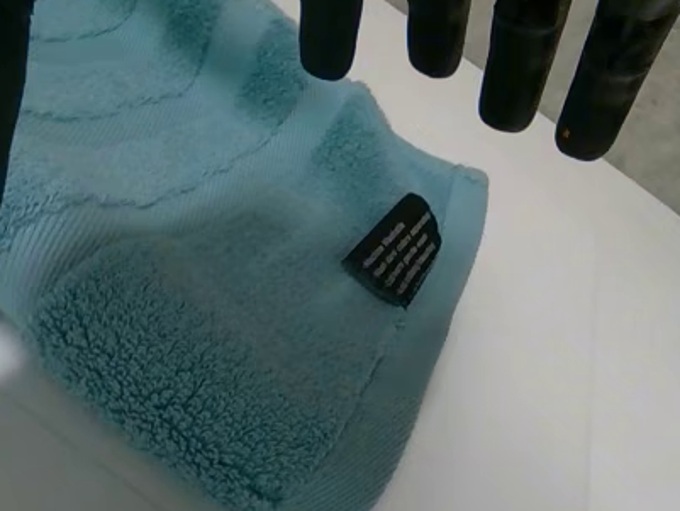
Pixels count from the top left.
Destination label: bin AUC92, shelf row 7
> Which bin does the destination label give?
Bin AUC92
> I'd like to know the distance between the black label @ [392, 247] and point [465, 230].
roughly 37 mm
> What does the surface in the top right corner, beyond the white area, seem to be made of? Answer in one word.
Concrete
> Work out whether point [465, 230] or point [329, 450] is the more distant one.
point [465, 230]
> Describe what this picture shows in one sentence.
A blue-green towel with a small dark tag lies on a white surface, with black gripper fingers above it.
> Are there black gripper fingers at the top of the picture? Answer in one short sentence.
Yes, black fingers reach in from the top edge.
> Need to know the nearer one: point [470, 498] or point [619, 248].
point [470, 498]
> What distance is the black label @ [392, 247] from the camera at?
roughly 239 mm
